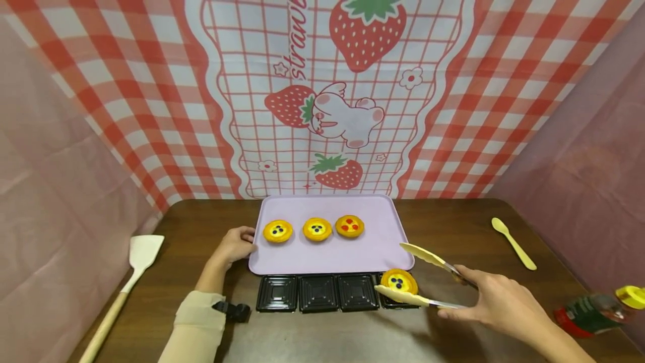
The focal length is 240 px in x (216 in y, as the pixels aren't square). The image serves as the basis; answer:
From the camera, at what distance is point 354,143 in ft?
1.88

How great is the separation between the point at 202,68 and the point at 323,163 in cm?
33.8

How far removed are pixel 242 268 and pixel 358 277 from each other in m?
0.26

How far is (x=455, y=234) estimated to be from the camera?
62.7 centimetres

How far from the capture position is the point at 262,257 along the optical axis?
0.56 meters

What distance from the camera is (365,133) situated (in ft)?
1.81

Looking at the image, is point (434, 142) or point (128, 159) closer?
point (128, 159)

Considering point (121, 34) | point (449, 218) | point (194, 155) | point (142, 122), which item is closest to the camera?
point (121, 34)

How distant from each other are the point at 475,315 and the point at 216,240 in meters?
0.56

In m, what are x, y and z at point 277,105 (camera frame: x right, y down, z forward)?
(-0.091, -0.173, 0.500)

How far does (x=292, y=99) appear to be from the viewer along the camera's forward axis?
486mm

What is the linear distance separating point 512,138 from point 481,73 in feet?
0.71

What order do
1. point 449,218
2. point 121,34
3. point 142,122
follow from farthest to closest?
1. point 449,218
2. point 142,122
3. point 121,34

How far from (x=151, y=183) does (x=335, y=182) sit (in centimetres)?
46.2

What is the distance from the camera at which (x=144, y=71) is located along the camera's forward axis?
435 mm

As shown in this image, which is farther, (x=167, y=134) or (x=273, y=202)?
(x=273, y=202)

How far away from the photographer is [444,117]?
1.820 ft

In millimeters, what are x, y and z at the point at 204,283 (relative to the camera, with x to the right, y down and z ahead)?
(-208, 201, 431)

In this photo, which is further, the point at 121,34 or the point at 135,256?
the point at 135,256

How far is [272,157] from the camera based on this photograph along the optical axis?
60.3cm

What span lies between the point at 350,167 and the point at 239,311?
1.398ft

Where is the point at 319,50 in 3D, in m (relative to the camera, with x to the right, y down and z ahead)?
(-0.004, -0.246, 0.410)

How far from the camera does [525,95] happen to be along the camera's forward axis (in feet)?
1.70
